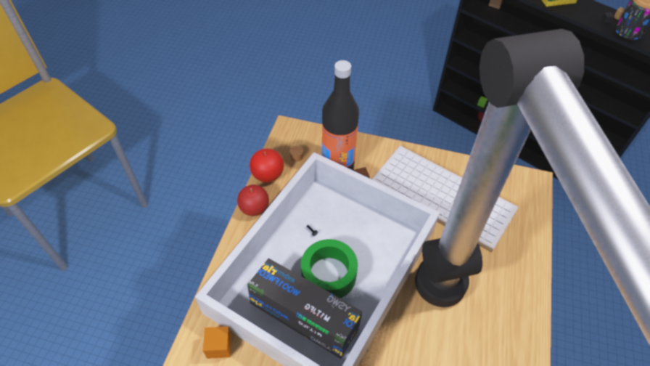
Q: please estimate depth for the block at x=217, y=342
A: Its depth is about 0.903 m.
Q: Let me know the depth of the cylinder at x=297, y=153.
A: It's 1.193 m away.
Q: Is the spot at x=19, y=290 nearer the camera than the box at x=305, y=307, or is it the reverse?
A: Should be the box at x=305, y=307.
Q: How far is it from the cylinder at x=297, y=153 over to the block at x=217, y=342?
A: That's roughly 0.470 m.
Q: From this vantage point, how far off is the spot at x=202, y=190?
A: Somewhere near 2.179 m.
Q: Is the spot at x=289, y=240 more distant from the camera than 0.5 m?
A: Yes
